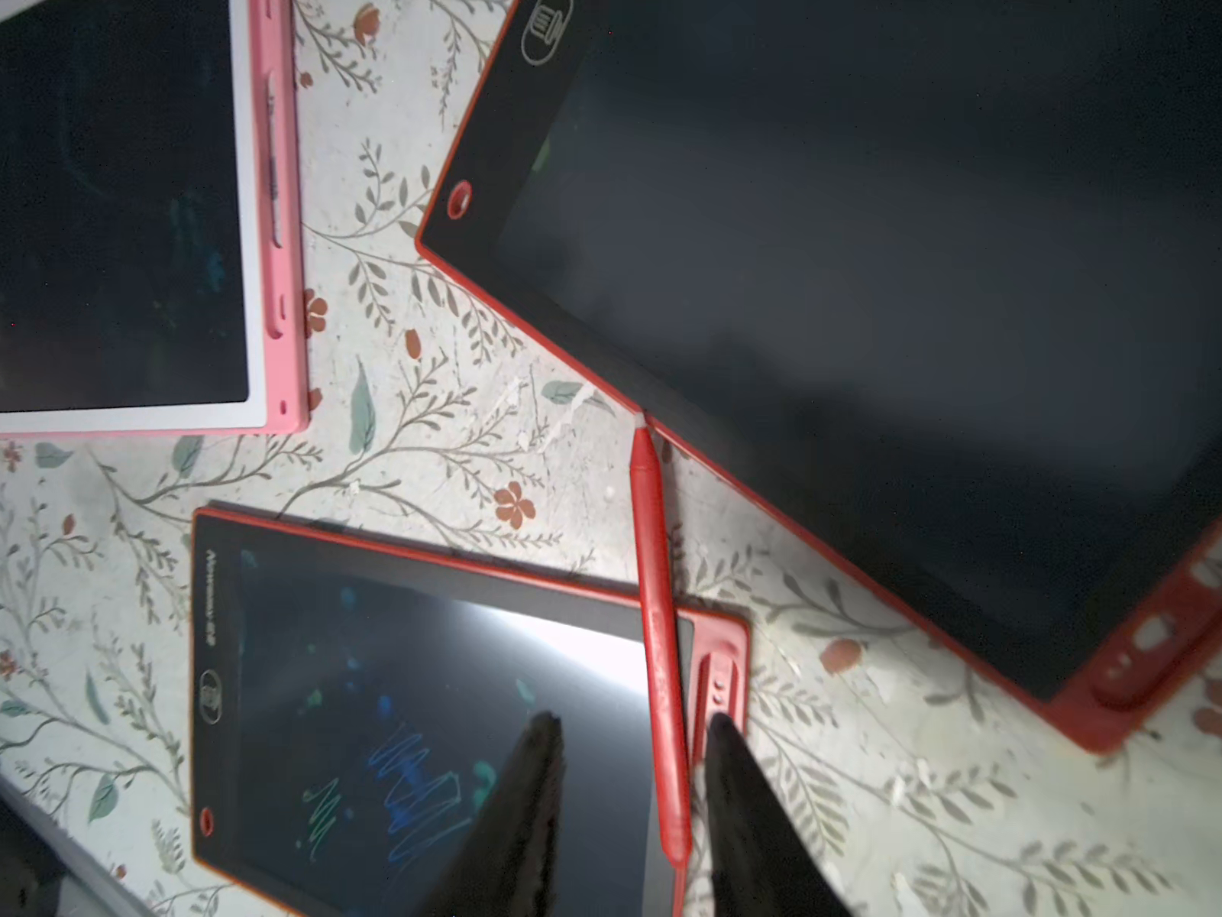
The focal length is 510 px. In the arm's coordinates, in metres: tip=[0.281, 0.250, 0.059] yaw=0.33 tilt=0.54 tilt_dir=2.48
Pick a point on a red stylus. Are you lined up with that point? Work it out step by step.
Red stylus: at (660, 634)
Going straight down, the gripper lands at: (694, 645)
Error right in the picture ~ -0.009 m
Error up in the picture ~ 0.003 m
Picture right, in the arm's axes = (cos(yaw), sin(yaw)) = (cos(0.33), sin(0.33)) = (0.946, 0.324)
Picture up, in the arm's axes = (-sin(yaw), cos(yaw)) = (-0.324, 0.946)
Move = error right * picture right + error up * picture up = -0.009 * (0.946, 0.324) + 0.003 * (-0.324, 0.946) = (-0.009, 0.000) m
Target = tip + move = (0.281, 0.250) + (-0.009, 0.000) = (0.272, 0.250) m
Distance to move = sqrt((-0.009)**2 + 0.000**2) = 0.009 m
Lined up (within 0.02 m)? 0.009 < 0.02, so yes
